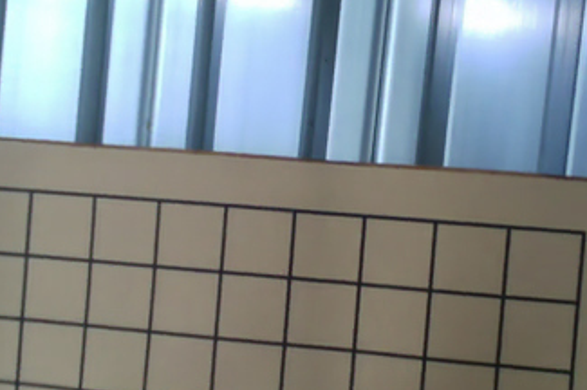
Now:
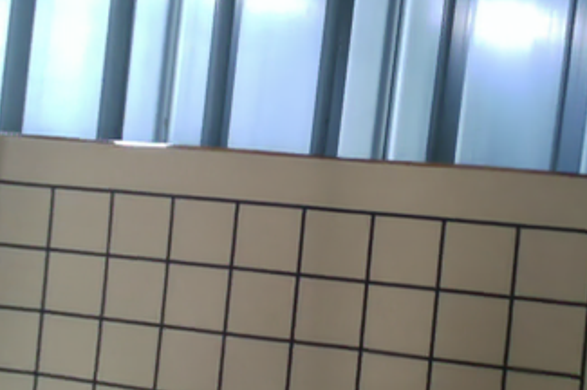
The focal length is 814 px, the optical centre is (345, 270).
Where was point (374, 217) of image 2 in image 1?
[365, 220]
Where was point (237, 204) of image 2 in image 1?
[226, 208]
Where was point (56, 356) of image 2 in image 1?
[39, 365]
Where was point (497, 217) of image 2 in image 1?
[488, 219]
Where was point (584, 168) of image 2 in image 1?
[570, 167]
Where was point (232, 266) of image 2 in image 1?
[221, 270]
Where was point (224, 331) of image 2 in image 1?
[215, 335]
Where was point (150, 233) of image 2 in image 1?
[136, 238]
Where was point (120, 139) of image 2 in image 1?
[100, 142]
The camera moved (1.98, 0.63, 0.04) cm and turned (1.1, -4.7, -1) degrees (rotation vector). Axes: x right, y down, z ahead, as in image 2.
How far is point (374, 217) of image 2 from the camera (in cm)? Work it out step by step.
In image 1: (365, 220)
Lens distortion: small
Corrected for the turn = (365, 220) rotated by (-1.1, 4.7, 1) degrees = (433, 236)
Shift in x = 433 − 374 = 59 px
Pixels from centre = 433 − 345 = 88 px
Depth = (focal length × move right − pixels from centre × move ahead) ÷ shift = (814 × 1.98 − 88 × 0.04) ÷ 59 = (1611.72 − 3.52) ÷ 59 = 1608.2 ÷ 59 = 27.3 cm
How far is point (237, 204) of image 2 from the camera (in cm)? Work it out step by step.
In image 1: (226, 208)
Lens distortion: small
Corrected for the turn = (226, 208) rotated by (-1.1, 4.7, 1) degrees = (295, 223)
Shift in x = 295 − 237 = 58 px
Pixels from centre = 295 − 345 = -50 px
Depth = (focal length × move right − pixels from centre × move ahead) ÷ shift = (814 × 1.98 − (-50) × 0.04) ÷ 58 = (1611.72 − (-2)) ÷ 58 = 1613.72 ÷ 58 = 27.8 cm
